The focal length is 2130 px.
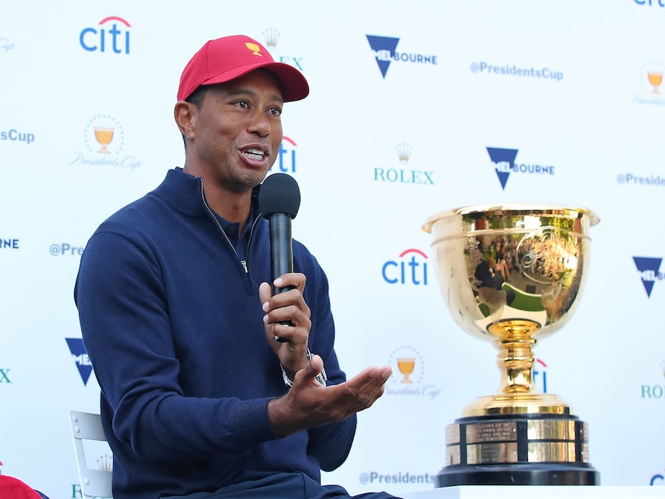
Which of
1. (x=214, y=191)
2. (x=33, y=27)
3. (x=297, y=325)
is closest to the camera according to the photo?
(x=297, y=325)

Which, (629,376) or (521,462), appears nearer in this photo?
(521,462)

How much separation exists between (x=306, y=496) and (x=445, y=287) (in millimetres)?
1438

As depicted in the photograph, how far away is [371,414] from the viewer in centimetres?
569

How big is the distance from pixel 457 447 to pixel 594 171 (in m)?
1.49

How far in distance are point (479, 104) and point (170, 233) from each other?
2118mm

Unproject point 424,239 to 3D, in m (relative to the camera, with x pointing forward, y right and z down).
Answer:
(5.92, 0.26, -0.03)

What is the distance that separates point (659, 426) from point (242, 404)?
281 centimetres

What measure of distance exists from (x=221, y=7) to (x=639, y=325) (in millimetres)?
1591

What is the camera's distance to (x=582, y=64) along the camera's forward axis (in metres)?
6.38

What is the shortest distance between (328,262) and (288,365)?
1807 mm

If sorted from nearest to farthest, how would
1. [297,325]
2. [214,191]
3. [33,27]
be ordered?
[297,325]
[214,191]
[33,27]

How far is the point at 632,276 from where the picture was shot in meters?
6.29

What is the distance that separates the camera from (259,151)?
4.42 metres

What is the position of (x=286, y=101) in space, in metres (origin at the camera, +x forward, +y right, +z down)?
(4.66, -0.10, -0.32)

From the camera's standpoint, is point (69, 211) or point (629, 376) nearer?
point (69, 211)

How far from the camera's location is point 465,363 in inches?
234

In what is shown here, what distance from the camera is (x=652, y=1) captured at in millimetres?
6567

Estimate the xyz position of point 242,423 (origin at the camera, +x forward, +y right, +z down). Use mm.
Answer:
(3598, -152, 294)

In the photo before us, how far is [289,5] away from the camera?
19.1 feet

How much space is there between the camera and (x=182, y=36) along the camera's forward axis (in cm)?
557

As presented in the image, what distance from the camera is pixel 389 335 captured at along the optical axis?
19.0 ft
